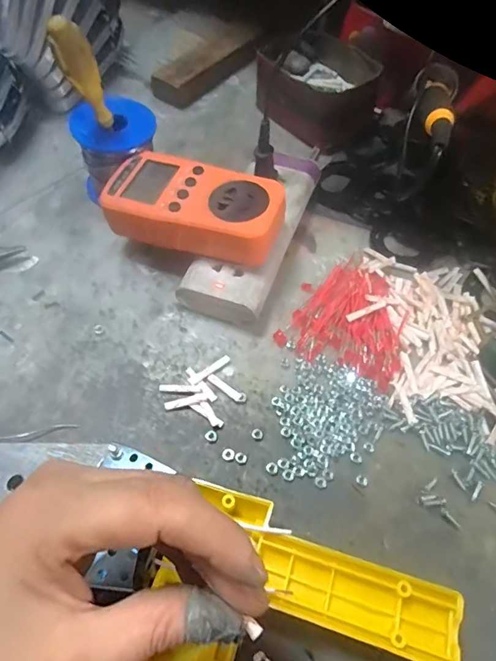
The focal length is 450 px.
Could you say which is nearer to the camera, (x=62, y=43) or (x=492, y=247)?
(x=62, y=43)

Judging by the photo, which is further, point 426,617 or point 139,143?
point 139,143

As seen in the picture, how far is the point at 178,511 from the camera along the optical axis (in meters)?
0.14

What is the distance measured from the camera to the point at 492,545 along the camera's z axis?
0.27 meters

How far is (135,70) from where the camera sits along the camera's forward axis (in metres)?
0.49

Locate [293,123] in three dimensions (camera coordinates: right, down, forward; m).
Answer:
(0.046, -0.208, 0.448)

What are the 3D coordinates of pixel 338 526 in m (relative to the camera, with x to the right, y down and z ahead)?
(0.053, 0.116, 0.263)

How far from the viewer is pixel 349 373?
1.031ft

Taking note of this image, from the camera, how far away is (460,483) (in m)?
0.28

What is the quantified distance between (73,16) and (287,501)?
1.512 feet

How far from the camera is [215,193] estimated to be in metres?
0.32

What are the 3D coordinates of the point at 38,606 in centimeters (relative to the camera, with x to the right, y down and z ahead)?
(-6.4, 8.4, 13.5)

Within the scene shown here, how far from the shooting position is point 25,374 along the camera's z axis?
30.1 cm

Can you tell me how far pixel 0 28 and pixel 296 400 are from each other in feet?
1.28

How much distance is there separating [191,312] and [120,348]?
0.192 feet

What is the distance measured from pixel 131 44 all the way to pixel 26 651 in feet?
1.87

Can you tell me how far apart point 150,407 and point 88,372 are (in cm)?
5.2

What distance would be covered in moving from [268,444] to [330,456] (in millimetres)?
40

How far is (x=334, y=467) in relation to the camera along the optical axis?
28.0 cm

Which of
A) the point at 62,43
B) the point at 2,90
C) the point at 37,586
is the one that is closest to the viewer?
the point at 37,586

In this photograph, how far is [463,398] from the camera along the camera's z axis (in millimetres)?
304

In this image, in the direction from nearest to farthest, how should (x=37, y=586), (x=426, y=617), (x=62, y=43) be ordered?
(x=37, y=586), (x=426, y=617), (x=62, y=43)
